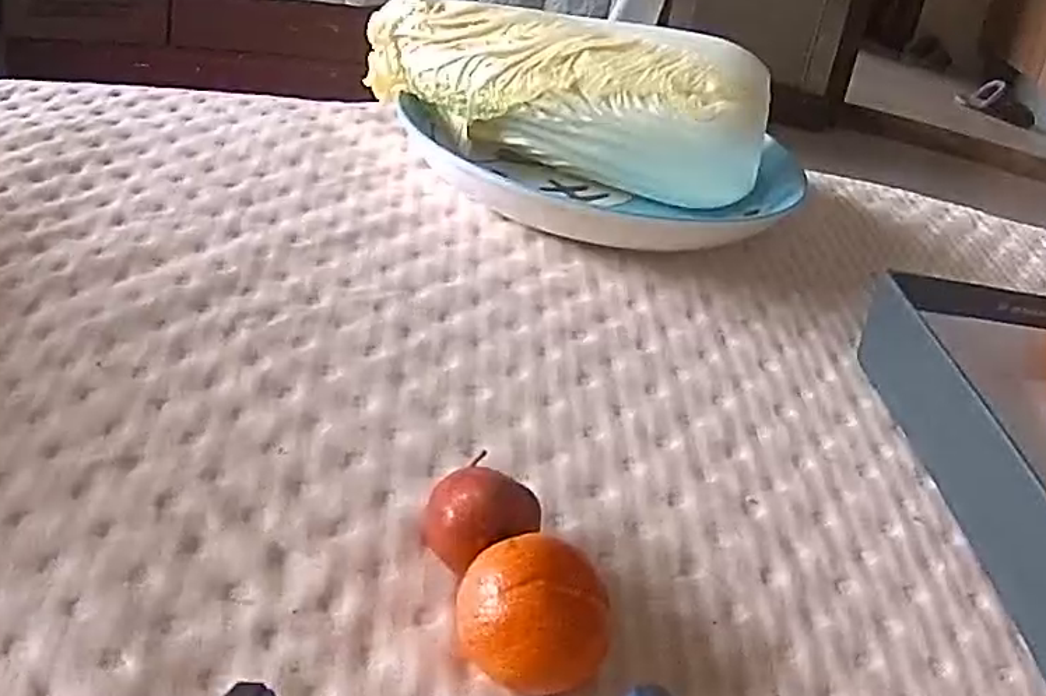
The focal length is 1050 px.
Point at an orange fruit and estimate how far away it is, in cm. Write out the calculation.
Location: (527, 600)
Endpoints: (526, 534), (538, 694)
Apparent span = √((538 - 526)² + (694 - 534)²) = 160 px
Real span ≈ 3.9 cm
Depth = focal length × real span / apparent span = 1050 × 3.9 / 160 = 25.6 cm
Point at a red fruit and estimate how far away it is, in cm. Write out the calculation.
Location: (473, 505)
Endpoints: (425, 540), (523, 485)
Apparent span = √((523 - 425)² + (540 - 485)²) = 112 px
Real span ≈ 2.9 cm
Depth = focal length × real span / apparent span = 1050 × 2.9 / 112 = 27.2 cm
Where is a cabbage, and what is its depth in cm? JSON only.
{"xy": [660, 113], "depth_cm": 44.4}
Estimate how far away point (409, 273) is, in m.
0.410
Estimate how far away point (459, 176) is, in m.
0.436
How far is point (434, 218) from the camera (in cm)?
45.2
